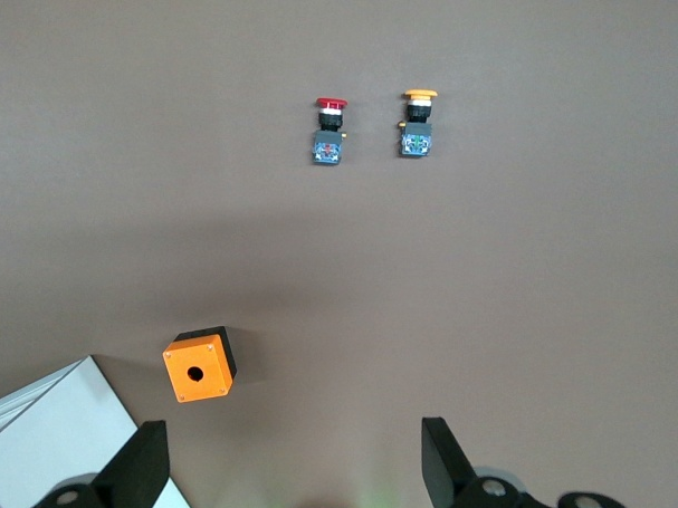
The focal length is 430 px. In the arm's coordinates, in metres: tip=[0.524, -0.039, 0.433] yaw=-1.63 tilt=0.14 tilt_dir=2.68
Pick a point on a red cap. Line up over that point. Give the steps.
Red cap: pixel (332, 103)
Spot straight below the gripper: (329, 235)
Error right in the image ~ 0.006 m
Error up in the image ~ 0.167 m
Image right, in the arm's axes = (cos(yaw), sin(yaw)) = (cos(-1.63), sin(-1.63)) = (-0.059, -0.998)
Image up, in the arm's axes = (-sin(yaw), cos(yaw)) = (0.998, -0.059)
Move = error right * image right + error up * image up = 0.006 * (-0.059, -0.998) + 0.167 * (0.998, -0.059) = (0.166, -0.016) m
Goal = tip + move = (0.524, -0.039) + (0.166, -0.016) = (0.690, -0.055) m
Distance to move = sqrt(0.166**2 + (-0.016)**2) = 0.167 m
Lined up to begin with (within 0.02 m)? 0.167 >= 0.02, so no
